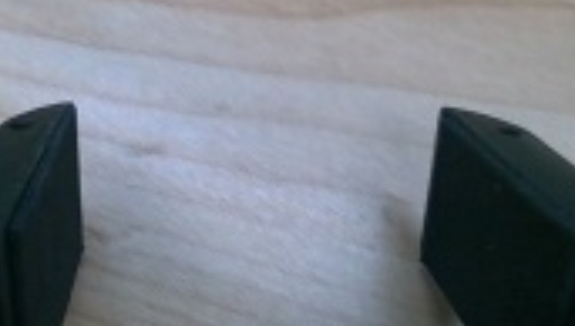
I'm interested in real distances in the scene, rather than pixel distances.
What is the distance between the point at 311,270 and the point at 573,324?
0.139 feet

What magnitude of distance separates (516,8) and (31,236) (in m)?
0.099

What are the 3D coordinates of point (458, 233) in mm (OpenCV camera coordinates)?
(20, 8, 90)

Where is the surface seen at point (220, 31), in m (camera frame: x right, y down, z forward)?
(-0.012, -0.023, 0.125)

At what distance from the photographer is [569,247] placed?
0.072 metres

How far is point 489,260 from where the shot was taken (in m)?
0.085

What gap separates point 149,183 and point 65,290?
2.8 cm

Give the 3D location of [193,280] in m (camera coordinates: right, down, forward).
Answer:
(-0.014, 0.017, 0.106)

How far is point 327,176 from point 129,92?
35mm

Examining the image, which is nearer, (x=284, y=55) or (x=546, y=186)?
(x=546, y=186)

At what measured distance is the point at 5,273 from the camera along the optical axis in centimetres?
6.3

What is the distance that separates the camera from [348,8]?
0.427 ft

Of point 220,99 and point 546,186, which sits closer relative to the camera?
point 546,186

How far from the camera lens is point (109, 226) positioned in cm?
10.8

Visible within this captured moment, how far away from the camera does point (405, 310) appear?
0.108 m

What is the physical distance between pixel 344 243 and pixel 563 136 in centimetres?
4.1

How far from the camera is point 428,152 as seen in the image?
0.119m

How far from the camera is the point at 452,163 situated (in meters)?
0.091

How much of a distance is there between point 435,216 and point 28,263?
58 mm

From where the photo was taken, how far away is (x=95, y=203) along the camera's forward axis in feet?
0.359
